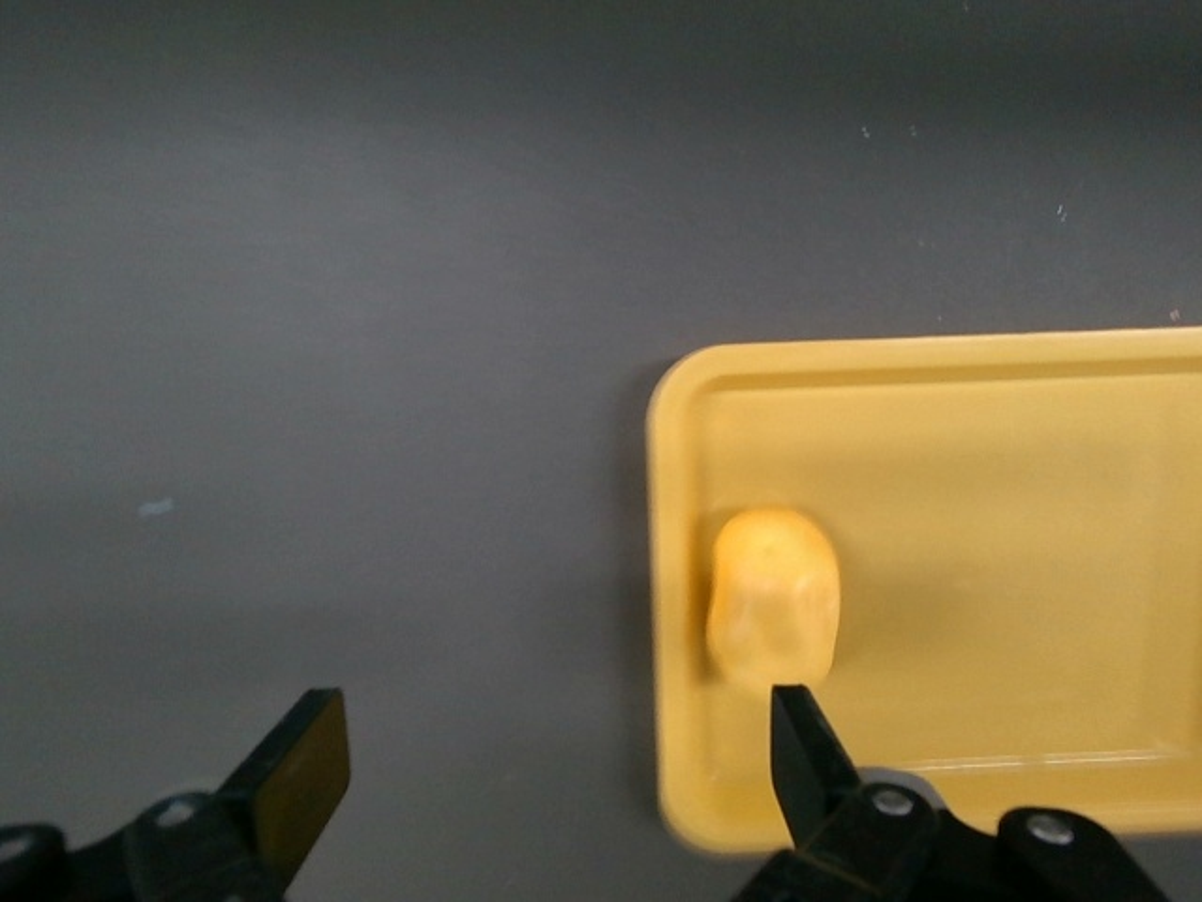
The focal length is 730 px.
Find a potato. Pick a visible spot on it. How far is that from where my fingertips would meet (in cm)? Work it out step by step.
Where the fingertips would meet: at (561, 734), depth ≈ 16.4 cm
Potato: at (772, 592), depth ≈ 33.7 cm
Forward = object depth - fingertip depth = 33.7 - 16.4 = 17.3 cm
Right of the fingertips ≈ 8.7 cm
Down from the fingertips ≈ 0.0 cm
Total distance = sqrt(forward^2 + right^2 + down^2) = sqrt(17.3^2 + 8.7^2 + 0.0^2) = 19.4 cm
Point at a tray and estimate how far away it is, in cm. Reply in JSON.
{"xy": [1015, 545], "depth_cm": 38.0}
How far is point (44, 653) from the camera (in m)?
0.387
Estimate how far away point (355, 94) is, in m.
0.344
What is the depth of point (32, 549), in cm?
37.8
